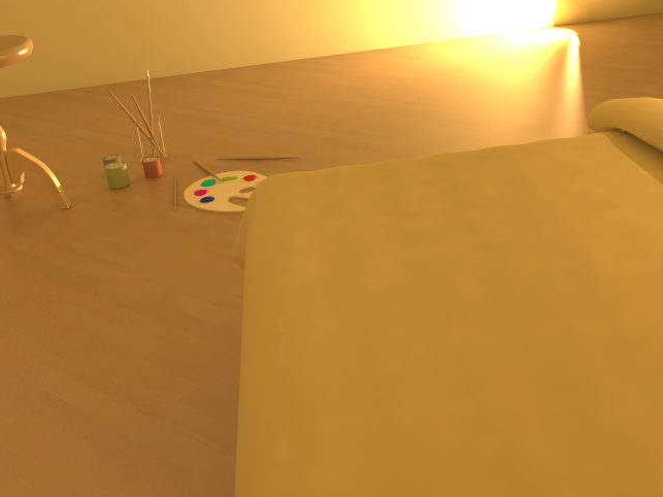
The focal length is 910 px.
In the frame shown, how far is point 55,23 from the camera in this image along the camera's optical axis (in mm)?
4360

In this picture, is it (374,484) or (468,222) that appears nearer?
(374,484)

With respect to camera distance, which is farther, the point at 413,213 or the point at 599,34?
the point at 599,34

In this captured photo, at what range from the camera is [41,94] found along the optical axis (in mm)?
4464

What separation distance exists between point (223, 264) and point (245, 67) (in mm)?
2258

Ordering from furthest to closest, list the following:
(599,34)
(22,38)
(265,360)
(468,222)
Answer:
(599,34)
(22,38)
(468,222)
(265,360)

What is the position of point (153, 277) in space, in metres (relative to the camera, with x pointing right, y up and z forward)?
(-0.47, -0.08, 2.42)

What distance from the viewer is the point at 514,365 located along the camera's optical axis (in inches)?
43.4

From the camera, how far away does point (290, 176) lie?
176 centimetres

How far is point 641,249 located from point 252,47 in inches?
134

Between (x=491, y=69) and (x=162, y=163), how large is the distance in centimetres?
154

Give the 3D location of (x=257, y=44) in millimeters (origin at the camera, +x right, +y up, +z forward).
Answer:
(-368, 1009, 4478)

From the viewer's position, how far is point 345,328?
1.22 meters

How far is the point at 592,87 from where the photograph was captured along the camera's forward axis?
3537mm

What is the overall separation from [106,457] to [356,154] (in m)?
1.65

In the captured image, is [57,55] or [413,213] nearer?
[413,213]

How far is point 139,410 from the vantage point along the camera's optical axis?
1863mm

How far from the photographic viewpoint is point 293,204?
164cm

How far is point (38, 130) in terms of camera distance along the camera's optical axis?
12.7 ft

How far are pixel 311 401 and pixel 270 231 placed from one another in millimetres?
522

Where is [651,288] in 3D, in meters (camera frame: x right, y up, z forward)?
(0.43, -0.05, 1.23)

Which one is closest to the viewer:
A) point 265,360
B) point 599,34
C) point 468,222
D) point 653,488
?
point 653,488

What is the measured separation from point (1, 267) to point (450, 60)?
2.35 m
